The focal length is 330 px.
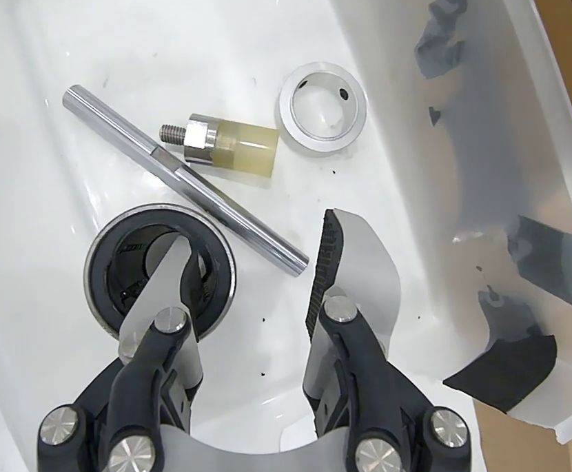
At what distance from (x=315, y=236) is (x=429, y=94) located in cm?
9.9

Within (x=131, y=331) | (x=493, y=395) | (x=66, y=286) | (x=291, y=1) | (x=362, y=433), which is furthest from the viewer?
(x=291, y=1)

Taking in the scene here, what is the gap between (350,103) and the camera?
19.9 cm

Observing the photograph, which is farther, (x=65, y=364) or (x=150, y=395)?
(x=65, y=364)

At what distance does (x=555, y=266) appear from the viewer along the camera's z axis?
14.2 centimetres

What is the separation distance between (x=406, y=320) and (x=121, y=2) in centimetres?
24.7

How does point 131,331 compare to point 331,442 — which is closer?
point 331,442

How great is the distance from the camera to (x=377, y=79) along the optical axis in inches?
8.07

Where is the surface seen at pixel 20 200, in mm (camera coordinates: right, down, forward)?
(-139, -18, 164)

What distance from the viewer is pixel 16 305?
16.4 cm

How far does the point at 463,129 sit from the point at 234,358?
17.1cm

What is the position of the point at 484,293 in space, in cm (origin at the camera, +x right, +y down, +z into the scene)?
(10.7, 3.2, 18.6)

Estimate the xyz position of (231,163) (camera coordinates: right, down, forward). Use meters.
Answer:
(-0.033, -0.038, 0.180)

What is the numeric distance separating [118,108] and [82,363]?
137 millimetres

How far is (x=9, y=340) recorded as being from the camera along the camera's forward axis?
0.16 metres

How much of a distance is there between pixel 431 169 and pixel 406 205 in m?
0.03

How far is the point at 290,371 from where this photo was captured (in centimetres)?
19.4

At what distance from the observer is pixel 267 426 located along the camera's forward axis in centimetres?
19.1

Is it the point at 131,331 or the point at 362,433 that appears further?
the point at 131,331

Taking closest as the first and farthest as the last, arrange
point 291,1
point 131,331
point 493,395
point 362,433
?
point 362,433
point 131,331
point 493,395
point 291,1

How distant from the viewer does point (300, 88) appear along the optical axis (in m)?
0.20

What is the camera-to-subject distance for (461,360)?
0.699 ft

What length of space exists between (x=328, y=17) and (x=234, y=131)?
9.8 cm
